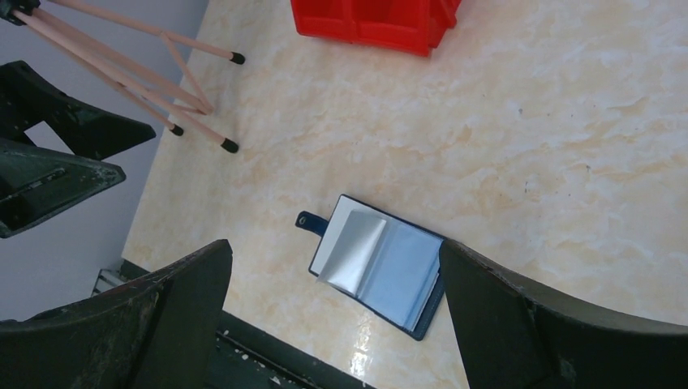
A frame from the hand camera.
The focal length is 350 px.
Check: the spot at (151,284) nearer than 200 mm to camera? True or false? True
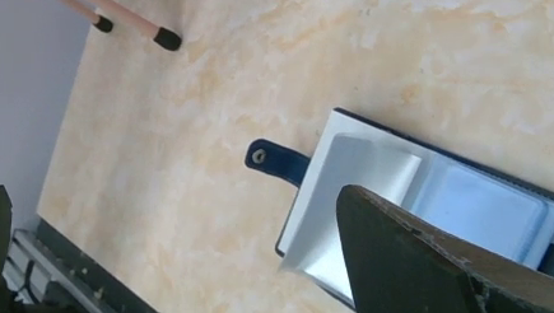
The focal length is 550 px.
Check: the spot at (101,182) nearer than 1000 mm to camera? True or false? True
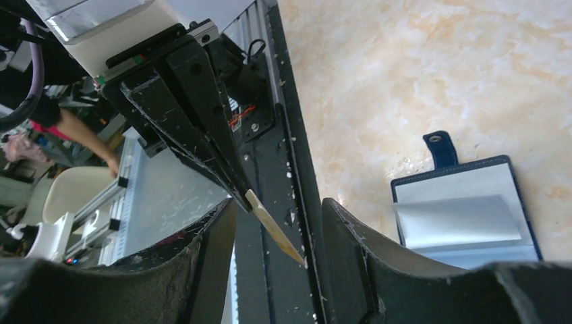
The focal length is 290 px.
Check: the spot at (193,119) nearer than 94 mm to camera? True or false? False
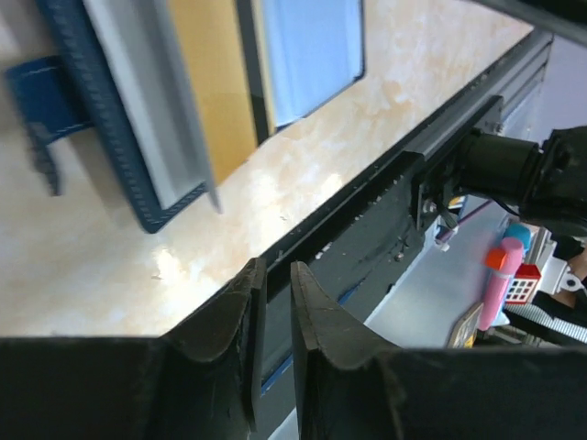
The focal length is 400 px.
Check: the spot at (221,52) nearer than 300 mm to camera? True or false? True
